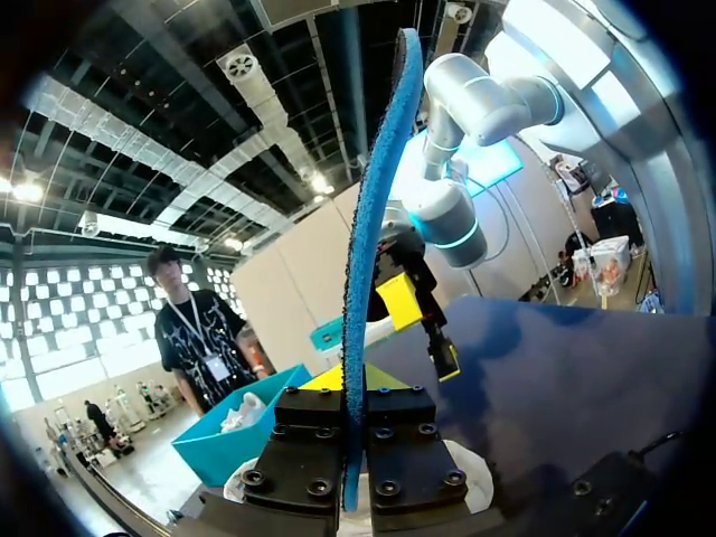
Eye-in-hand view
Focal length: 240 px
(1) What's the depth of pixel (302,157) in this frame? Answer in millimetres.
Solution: 6096
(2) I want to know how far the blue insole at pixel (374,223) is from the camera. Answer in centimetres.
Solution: 6.6
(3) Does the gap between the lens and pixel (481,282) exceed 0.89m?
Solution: Yes
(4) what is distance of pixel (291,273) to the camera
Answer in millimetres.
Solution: 2402
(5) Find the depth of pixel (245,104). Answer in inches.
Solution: 167.1
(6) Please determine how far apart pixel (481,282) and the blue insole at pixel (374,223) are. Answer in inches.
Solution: 96.3
